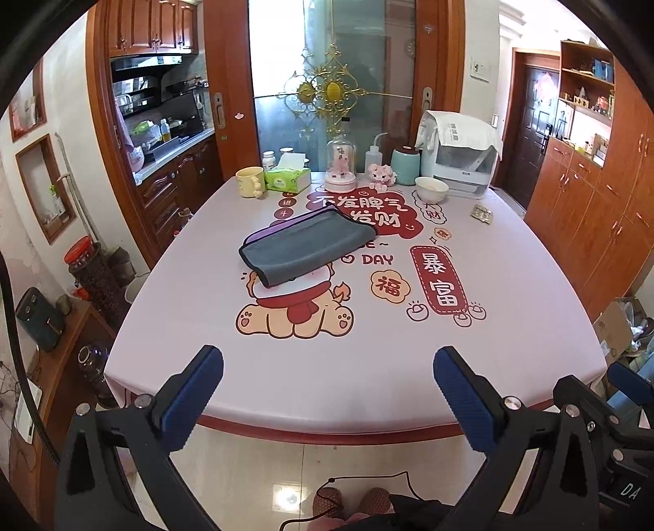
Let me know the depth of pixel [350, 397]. The camera is 337 mm from pixel [350, 397].
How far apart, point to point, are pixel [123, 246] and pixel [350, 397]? They're about 1653 mm apart.
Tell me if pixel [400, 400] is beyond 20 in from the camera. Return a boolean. False
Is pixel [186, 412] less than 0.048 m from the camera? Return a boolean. False
